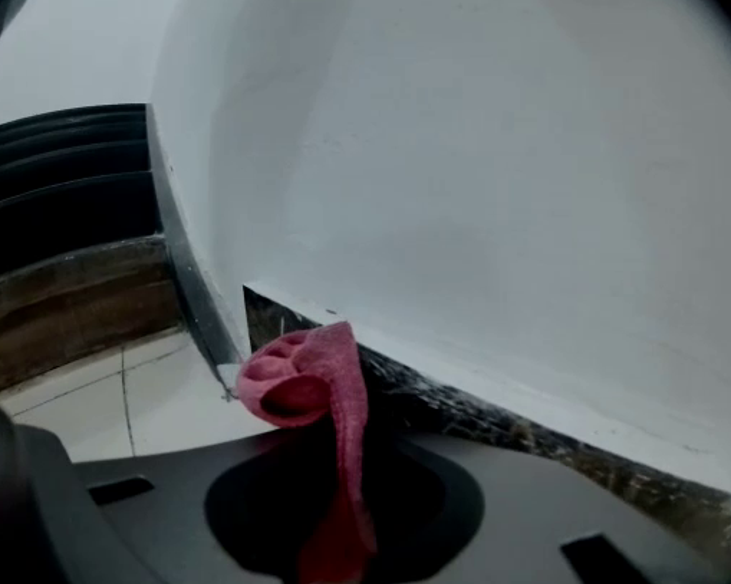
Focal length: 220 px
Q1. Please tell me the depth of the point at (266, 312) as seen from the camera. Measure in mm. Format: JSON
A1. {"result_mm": 151}

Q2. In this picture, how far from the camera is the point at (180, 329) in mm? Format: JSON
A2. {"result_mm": 282}

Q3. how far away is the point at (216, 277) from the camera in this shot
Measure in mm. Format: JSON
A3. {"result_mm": 234}

